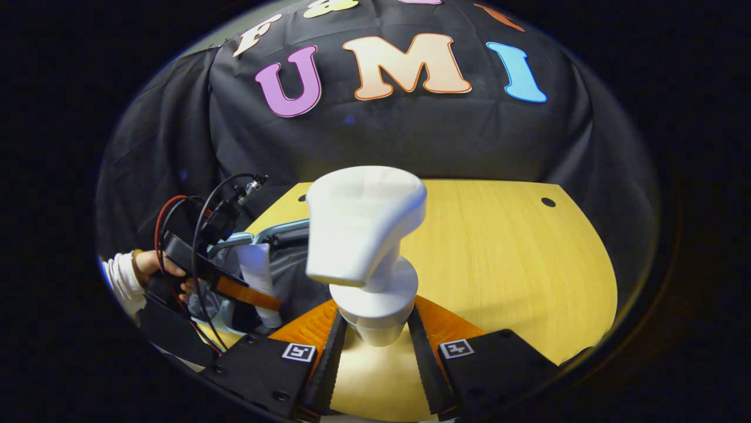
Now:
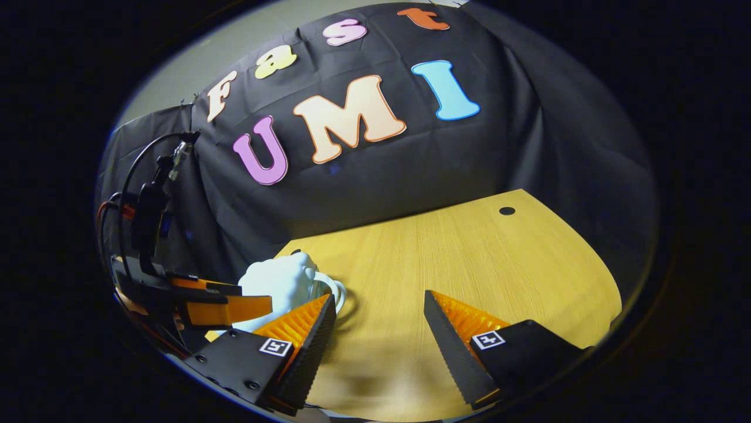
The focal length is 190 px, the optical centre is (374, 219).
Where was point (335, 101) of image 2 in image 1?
[396, 45]
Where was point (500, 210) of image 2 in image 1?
[541, 199]
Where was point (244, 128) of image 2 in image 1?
[275, 58]
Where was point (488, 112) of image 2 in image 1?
[553, 105]
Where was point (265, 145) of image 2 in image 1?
[298, 74]
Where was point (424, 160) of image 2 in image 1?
[481, 126]
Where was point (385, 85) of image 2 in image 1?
[456, 47]
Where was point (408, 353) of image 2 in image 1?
hidden
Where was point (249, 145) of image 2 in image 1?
[277, 75]
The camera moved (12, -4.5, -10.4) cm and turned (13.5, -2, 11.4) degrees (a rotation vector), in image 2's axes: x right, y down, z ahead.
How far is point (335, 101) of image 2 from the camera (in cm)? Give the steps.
Match in image 1: (396, 45)
Lens distortion: too large to triangulate
Depth by eye ≈ 57.6 cm
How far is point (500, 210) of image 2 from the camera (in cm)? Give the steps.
Match in image 1: (541, 199)
Lens distortion: too large to triangulate
Depth by eye ≈ 55.8 cm
